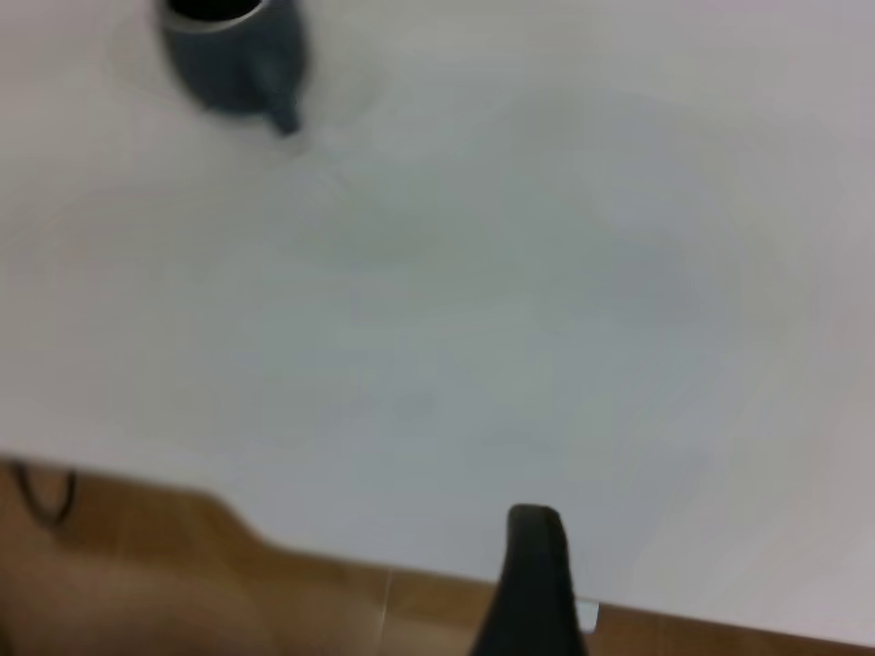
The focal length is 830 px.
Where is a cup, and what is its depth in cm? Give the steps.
Position in the image: (235, 51)
Endpoints: (174, 67), (306, 67)
Size in the image = 306 - 174 = 132 px
Real size ≈ 8.5 cm
Depth = focal length × real size / size in the image = 830 × 8.5 / 132 = 53.4 cm
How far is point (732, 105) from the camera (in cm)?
58.6
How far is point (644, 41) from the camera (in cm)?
60.3
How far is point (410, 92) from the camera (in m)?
0.587
